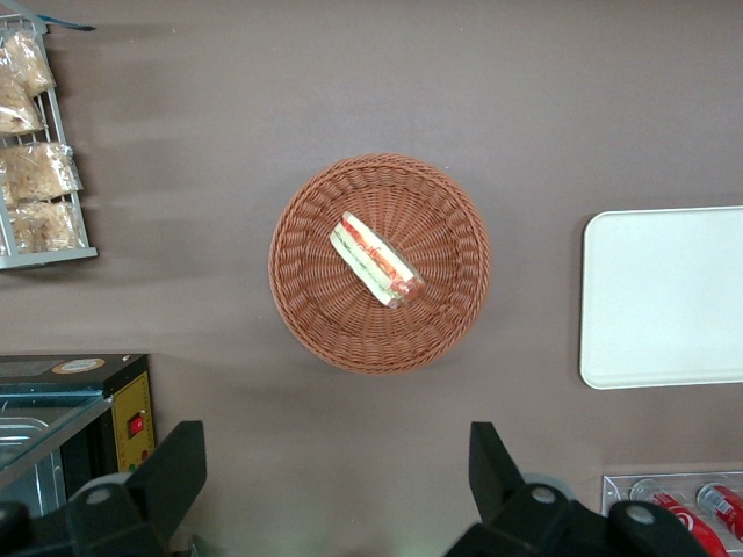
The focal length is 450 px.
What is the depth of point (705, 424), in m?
0.669
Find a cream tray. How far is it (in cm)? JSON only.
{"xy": [662, 296], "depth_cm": 63.3}
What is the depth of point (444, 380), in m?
0.651
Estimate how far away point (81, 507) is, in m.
0.093
